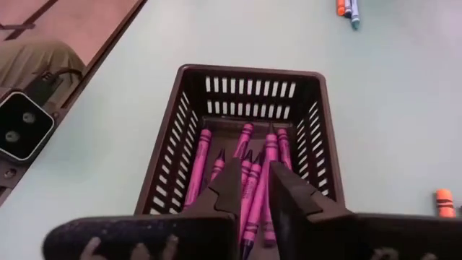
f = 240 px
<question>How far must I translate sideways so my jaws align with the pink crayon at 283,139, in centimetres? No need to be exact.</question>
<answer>right: 3 cm</answer>
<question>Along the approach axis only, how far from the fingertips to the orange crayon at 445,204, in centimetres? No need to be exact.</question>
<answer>5 cm</answer>
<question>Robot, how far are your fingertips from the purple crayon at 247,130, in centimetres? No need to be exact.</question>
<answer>10 cm</answer>
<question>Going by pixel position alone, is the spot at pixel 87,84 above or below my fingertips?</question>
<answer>above</answer>
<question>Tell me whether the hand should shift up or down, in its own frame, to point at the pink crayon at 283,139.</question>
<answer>down</answer>
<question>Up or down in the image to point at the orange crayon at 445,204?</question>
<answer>down</answer>
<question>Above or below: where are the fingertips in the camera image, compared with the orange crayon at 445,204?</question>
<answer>above</answer>
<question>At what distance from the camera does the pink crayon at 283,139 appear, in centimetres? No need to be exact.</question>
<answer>20 cm</answer>
